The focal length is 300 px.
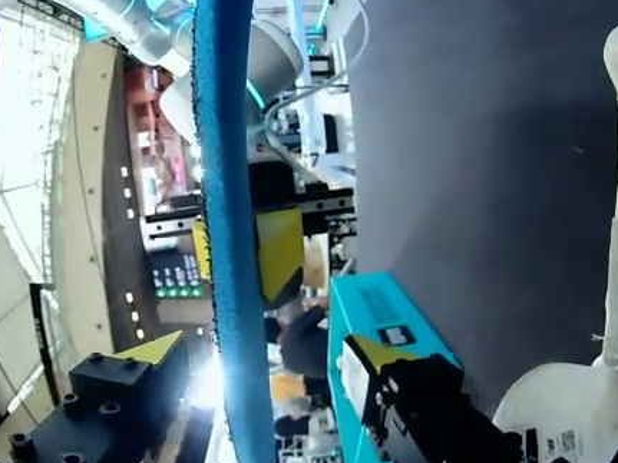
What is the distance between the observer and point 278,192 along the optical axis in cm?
19.1

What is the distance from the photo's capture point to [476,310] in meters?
0.341

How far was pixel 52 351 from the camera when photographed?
4.045m

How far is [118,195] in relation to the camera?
5.633 m

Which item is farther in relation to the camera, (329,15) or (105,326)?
(105,326)

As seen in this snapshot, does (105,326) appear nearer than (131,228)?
Yes

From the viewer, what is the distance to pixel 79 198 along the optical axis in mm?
4726

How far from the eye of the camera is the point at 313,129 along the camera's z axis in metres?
2.238

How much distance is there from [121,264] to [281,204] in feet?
22.789

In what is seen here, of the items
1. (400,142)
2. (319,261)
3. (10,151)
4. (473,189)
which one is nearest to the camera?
(473,189)

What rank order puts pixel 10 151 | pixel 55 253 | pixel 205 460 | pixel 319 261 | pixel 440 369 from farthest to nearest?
pixel 205 460 → pixel 55 253 → pixel 10 151 → pixel 319 261 → pixel 440 369

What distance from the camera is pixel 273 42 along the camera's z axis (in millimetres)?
296

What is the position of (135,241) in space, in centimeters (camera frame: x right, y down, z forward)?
(-397.0, 25.8, 617.9)

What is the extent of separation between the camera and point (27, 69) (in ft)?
9.353

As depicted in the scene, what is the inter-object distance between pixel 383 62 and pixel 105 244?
21.320ft

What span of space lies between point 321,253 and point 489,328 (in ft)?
6.103

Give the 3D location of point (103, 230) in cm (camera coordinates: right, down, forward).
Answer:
(-421.1, -0.2, 525.1)

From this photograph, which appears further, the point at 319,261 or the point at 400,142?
the point at 319,261

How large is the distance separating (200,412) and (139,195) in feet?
17.062

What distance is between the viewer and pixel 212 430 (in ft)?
17.521

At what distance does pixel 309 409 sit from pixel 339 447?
97.7 centimetres

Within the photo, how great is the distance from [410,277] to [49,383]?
629.4cm

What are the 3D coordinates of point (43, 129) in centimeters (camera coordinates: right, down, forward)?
(-483.7, -189.6, 377.3)
